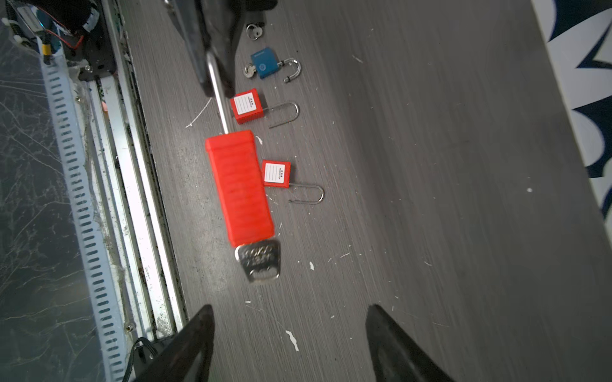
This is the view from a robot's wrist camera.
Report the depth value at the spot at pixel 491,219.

approximately 360 mm

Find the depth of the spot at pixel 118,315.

approximately 335 mm

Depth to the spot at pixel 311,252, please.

approximately 349 mm

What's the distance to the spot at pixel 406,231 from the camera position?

approximately 355 mm

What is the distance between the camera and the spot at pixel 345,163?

approximately 360 mm

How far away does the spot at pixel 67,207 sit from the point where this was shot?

approximately 343 mm

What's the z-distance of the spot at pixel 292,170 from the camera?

approximately 357 mm

